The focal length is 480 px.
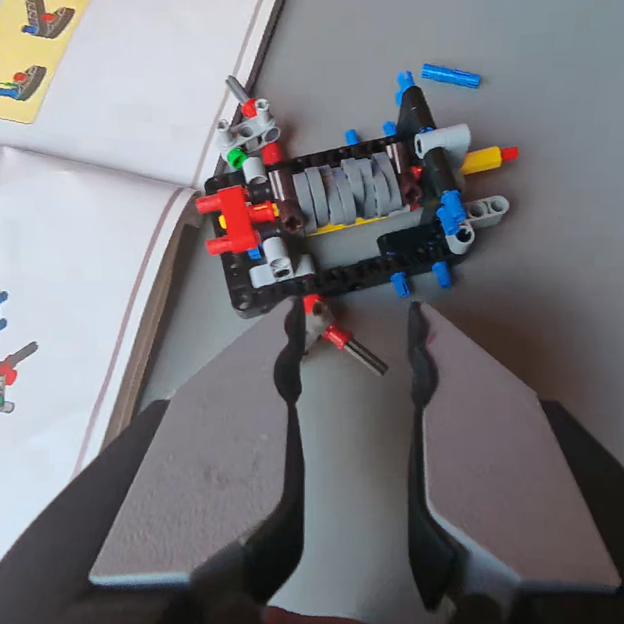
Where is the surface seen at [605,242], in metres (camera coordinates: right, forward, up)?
(0.114, 0.174, 0.026)

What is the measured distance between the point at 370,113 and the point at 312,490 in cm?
15.2

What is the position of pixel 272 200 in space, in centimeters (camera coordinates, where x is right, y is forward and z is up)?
(-1.2, 16.8, 3.7)

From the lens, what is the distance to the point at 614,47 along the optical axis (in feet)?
0.666

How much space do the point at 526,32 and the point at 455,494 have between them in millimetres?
217

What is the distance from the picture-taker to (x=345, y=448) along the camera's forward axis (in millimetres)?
160

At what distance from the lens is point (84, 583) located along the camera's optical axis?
63mm

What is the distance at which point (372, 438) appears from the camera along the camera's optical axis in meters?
0.160

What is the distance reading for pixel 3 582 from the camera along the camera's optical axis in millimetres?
65

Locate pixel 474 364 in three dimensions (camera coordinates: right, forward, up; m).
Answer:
(0.036, 0.100, -0.012)

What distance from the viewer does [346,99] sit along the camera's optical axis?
20.9 cm

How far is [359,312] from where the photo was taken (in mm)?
176

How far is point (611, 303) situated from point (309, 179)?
4.65 inches

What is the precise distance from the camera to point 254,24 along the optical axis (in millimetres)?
218

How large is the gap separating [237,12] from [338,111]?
0.064 m

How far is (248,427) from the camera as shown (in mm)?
88
